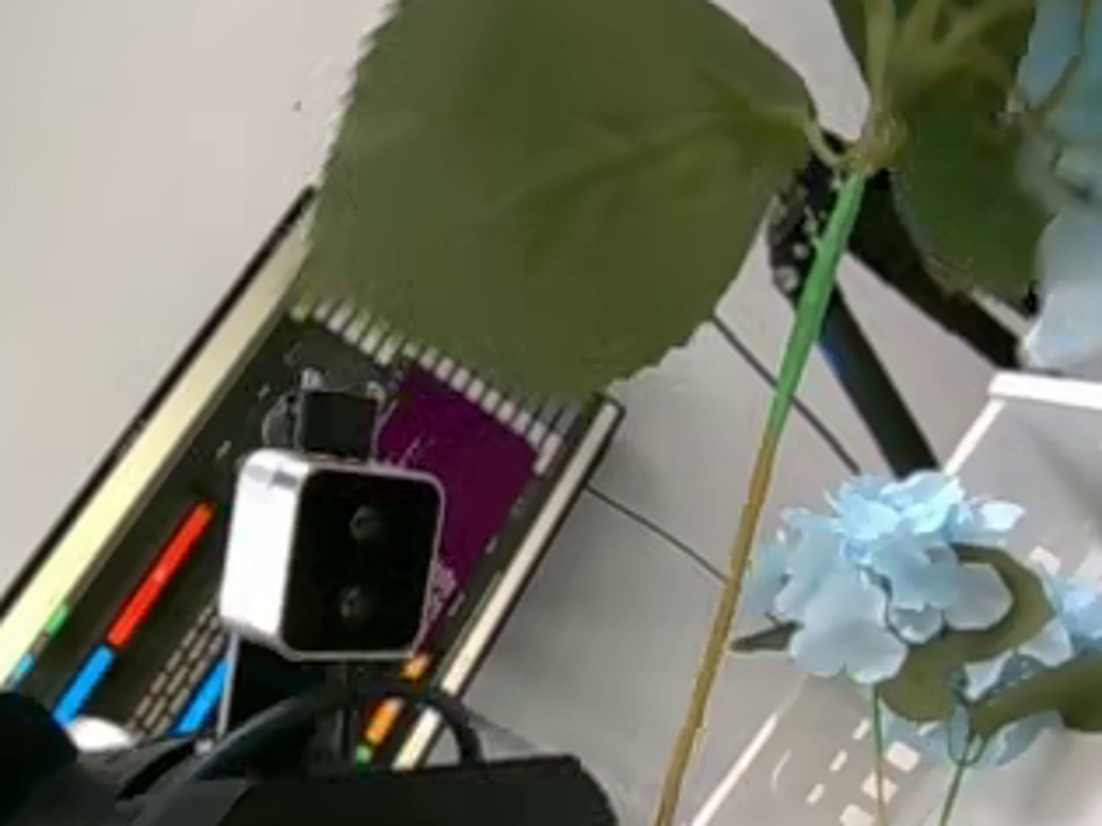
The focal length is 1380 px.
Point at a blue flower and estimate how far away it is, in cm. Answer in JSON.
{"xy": [879, 572], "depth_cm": 72.1}
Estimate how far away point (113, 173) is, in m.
2.344
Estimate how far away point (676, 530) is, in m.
2.306
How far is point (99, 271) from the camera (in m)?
2.372
